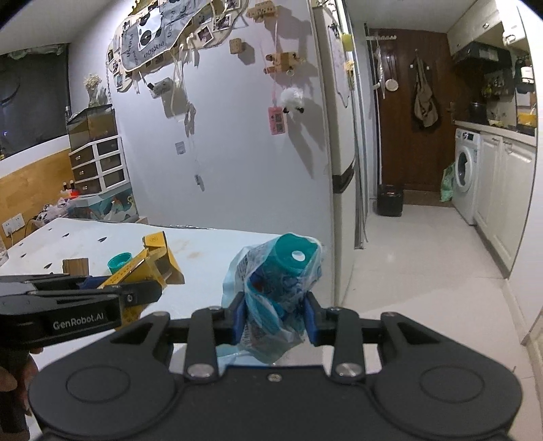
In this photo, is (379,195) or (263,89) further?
(379,195)

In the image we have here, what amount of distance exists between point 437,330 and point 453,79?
2611mm

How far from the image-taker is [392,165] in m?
2.596

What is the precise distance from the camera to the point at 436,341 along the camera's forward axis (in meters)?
0.066

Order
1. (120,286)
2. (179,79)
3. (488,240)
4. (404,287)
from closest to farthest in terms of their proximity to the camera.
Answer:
(120,286), (179,79), (404,287), (488,240)

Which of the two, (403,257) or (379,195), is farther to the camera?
(379,195)

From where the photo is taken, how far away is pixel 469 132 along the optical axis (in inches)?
63.93

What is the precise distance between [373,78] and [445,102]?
2.869 ft

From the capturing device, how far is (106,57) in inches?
37.34

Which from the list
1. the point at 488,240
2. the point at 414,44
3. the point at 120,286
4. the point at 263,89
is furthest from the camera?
the point at 414,44

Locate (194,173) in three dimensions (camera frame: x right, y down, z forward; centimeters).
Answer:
(-38.3, -28.4, 109.5)

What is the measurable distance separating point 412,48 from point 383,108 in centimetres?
86.3

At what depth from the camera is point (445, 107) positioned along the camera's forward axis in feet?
6.754

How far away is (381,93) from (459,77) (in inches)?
39.52

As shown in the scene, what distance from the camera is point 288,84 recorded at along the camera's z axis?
0.767 m

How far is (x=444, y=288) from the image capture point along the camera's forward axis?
1.232 m

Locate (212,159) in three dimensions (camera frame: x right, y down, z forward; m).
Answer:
(-0.277, -0.323, 1.023)

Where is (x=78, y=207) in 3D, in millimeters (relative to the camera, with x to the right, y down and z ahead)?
(-1135, -163, 1108)

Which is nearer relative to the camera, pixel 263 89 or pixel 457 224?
pixel 263 89

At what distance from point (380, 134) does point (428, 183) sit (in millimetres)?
811

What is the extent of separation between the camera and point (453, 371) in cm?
4.6

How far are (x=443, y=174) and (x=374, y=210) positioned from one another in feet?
3.478

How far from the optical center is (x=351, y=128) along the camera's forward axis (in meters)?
1.048
